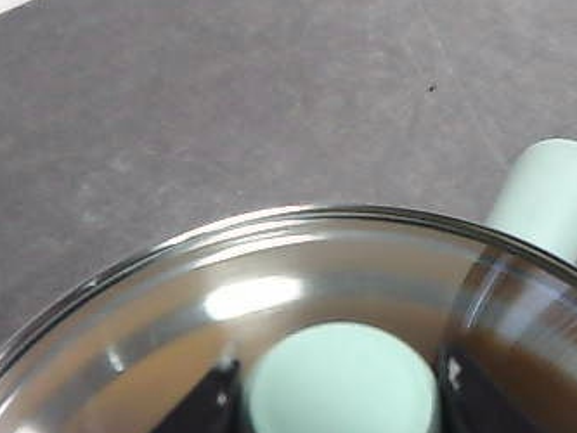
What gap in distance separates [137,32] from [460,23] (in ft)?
0.724

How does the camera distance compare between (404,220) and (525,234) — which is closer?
(404,220)

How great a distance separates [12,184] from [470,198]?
0.805 feet

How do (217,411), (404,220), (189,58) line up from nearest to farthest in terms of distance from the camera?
1. (217,411)
2. (404,220)
3. (189,58)

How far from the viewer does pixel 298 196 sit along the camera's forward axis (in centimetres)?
41.8

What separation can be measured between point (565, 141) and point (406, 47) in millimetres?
272

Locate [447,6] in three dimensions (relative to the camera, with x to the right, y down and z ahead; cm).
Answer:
(11.3, -15.0, 54.8)

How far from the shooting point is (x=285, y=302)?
187mm

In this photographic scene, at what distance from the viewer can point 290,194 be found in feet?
1.375

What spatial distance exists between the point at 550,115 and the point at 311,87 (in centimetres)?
14.5

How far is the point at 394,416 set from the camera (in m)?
0.111

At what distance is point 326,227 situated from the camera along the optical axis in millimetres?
192

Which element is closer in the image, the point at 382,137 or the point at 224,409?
the point at 224,409

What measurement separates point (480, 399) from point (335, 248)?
0.304 ft

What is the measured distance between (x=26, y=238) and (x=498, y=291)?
0.946 feet

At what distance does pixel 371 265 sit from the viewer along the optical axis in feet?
0.621

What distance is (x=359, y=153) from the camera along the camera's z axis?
44.1 centimetres

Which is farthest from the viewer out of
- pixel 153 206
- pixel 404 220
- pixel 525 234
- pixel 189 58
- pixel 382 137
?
pixel 189 58

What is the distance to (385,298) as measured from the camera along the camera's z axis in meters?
0.186

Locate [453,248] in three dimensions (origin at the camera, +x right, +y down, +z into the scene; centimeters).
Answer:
(4.0, 0.8, 18.7)

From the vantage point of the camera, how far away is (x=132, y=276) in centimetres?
18.2

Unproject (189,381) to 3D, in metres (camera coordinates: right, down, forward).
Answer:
(-0.022, 0.037, 0.179)

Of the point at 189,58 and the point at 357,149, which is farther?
the point at 189,58
